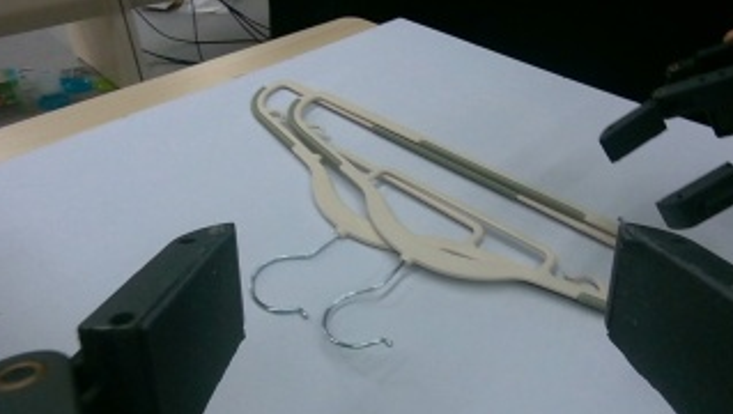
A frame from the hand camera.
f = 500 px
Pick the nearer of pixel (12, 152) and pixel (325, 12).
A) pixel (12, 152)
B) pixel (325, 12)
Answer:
A)
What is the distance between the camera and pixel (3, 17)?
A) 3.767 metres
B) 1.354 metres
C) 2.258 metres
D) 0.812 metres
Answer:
B)
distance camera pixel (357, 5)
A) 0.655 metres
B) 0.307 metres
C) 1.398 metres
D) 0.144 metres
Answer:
C)
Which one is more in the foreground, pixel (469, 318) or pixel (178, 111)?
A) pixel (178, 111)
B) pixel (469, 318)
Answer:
B)
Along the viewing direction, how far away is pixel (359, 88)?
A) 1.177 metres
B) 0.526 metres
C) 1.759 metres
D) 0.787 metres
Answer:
B)
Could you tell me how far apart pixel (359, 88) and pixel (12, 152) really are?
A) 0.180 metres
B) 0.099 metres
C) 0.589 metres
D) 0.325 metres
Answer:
D)
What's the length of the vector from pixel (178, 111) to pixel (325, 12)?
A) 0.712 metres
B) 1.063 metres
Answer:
B)
